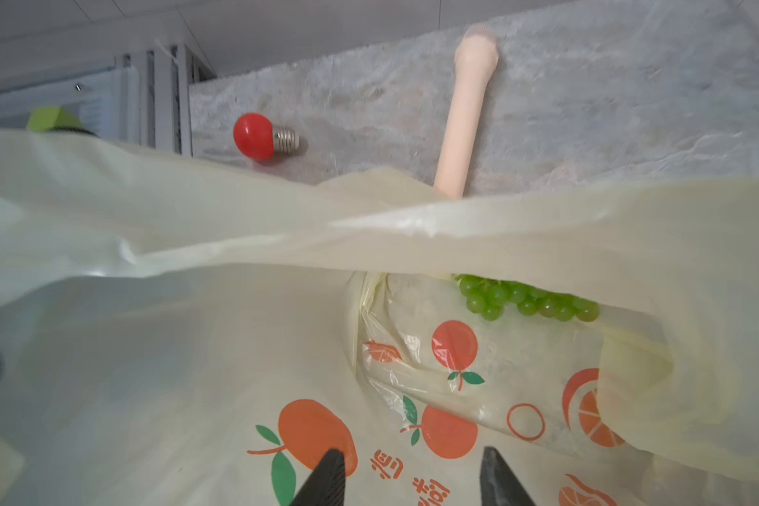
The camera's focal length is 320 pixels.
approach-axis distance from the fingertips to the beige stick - 14.0in.
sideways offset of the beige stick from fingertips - Right 2.8in.
